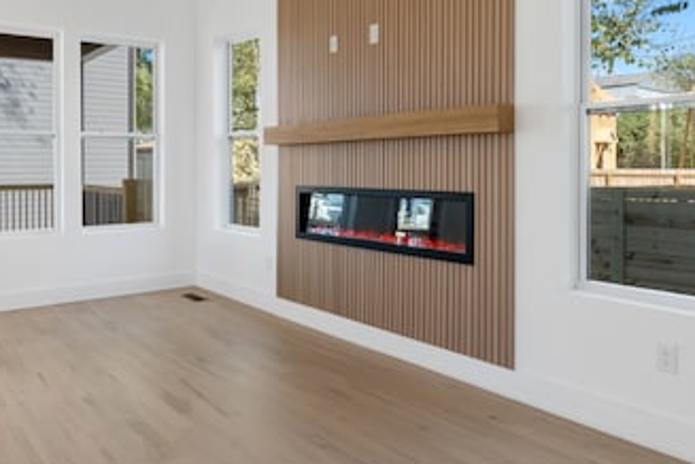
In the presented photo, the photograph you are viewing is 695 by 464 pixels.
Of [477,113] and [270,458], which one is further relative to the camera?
[477,113]

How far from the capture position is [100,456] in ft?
8.67

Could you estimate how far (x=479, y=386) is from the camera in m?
3.62

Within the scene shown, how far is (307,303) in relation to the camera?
15.7 feet

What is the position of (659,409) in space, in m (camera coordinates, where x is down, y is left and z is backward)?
(0.71, -1.26, -2.90)

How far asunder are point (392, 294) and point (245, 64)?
8.81 ft

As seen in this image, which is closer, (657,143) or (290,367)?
(657,143)

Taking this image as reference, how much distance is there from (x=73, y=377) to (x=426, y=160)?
234 cm

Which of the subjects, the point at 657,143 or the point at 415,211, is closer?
the point at 657,143

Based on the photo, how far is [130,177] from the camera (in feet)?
19.1

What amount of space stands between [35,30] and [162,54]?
3.78 feet

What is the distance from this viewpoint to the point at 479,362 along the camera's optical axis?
3625 mm

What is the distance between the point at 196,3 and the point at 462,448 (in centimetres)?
471

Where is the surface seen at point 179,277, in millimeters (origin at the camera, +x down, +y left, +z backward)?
(422, 1600, -6036)

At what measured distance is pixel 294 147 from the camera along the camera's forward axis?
4.84 meters

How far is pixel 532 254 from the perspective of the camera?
332 cm

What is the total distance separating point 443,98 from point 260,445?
2.08 metres

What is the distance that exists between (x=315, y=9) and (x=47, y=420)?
3.14 m

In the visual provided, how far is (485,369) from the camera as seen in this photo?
3.60 meters

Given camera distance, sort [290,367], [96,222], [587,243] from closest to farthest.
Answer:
1. [587,243]
2. [290,367]
3. [96,222]

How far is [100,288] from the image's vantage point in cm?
555

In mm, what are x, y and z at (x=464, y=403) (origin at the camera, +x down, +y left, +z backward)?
(832, -560, -3393)

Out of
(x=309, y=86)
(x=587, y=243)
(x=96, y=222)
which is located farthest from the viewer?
(x=96, y=222)
